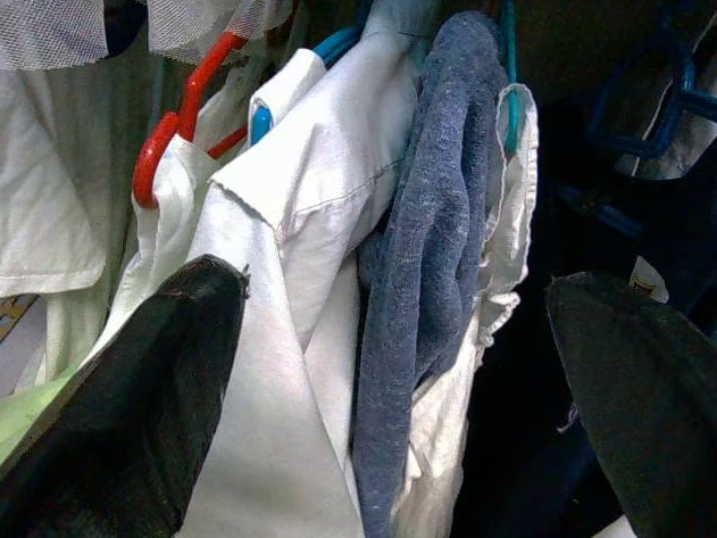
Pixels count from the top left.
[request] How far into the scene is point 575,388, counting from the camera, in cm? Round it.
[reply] approx. 9 centimetres
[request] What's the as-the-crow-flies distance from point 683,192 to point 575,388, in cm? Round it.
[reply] approx. 20 centimetres
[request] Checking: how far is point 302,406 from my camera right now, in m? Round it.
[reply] approx. 0.16 metres
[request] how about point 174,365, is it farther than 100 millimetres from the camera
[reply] no
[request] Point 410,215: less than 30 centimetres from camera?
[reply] yes
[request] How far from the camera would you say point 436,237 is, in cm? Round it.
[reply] approx. 18 centimetres
